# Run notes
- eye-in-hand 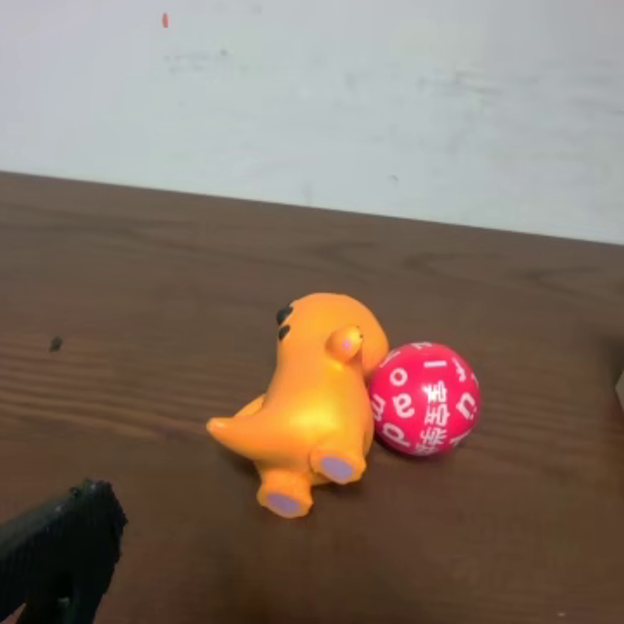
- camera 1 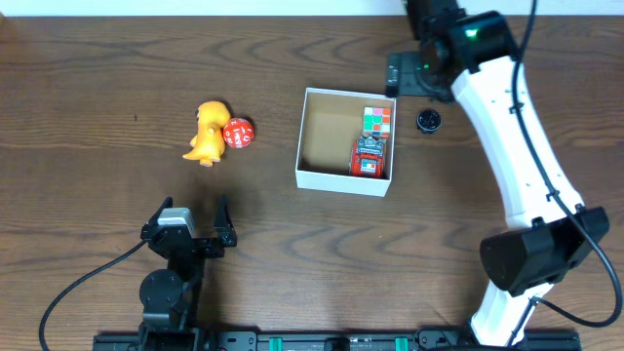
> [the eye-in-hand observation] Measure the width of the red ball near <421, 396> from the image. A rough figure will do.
2 inches
